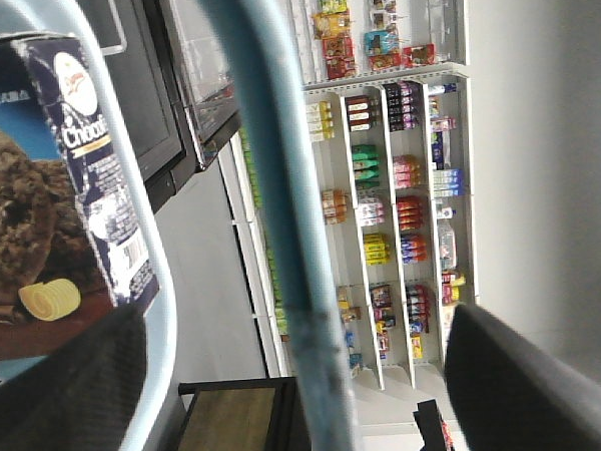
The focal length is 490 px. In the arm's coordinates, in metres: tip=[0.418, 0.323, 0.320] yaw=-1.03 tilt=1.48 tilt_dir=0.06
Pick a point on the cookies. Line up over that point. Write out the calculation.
Cookies: pixel (55, 194)
Where the gripper would land: left of the picture
Offset right in the picture ≈ 0.013 m
Offset up in the picture ≈ 0.074 m
Picture right, in the arm's axes = (cos(yaw), sin(yaw)) = (cos(-1.03), sin(-1.03)) = (0.515, -0.857)
Picture up, in the arm's axes = (-sin(yaw), cos(yaw)) = (0.857, 0.515)
Move = offset right × picture right + offset up × picture up = 0.013 × (0.515, -0.857) + 0.074 × (0.857, 0.515) = (0.070, 0.027) m
New position = tip + move = (0.418, 0.323) + (0.070, 0.027) = (0.488, 0.350) m
Length of the move = √(0.070² + 0.027²) = 0.075 m
Already lined up (within 0.02 m)? 0.075 ≥ 0.02, so no
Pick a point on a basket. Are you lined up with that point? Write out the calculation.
Basket: pixel (166, 317)
Where the gripper would land: left of the picture
Offset right in the picture ≈ 0.121 m
Offset up in the picture ≈ 0.080 m
Picture right, in the arm's axes = (cos(yaw), sin(yaw)) = (cos(-1.03), sin(-1.03)) = (0.515, -0.857)
Picture up, in the arm's axes = (-sin(yaw), cos(yaw)) = (0.857, 0.515)
Move = offset right × picture right + offset up × picture up = 0.121 × (0.515, -0.857) + 0.080 × (0.857, 0.515) = (0.131, -0.062) m
New position = tip + move = (0.418, 0.323) + (0.131, -0.062) = (0.549, 0.261) m
Length of the move = √(0.131² + (-0.062)²) = 0.145 m
Lined up (within 0.02 m)? 0.145 ≥ 0.02, so no
